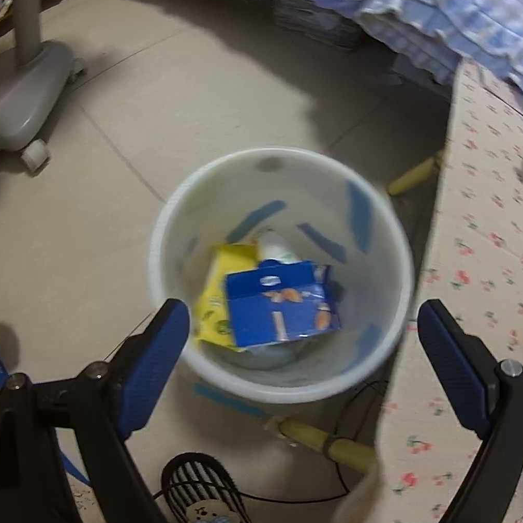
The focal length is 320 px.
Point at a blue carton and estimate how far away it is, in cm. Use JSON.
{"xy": [277, 303], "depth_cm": 28.4}
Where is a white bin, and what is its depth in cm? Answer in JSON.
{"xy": [331, 217], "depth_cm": 29.7}
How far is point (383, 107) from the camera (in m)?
0.77
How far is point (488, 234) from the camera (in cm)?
25.2
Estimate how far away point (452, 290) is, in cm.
21.9
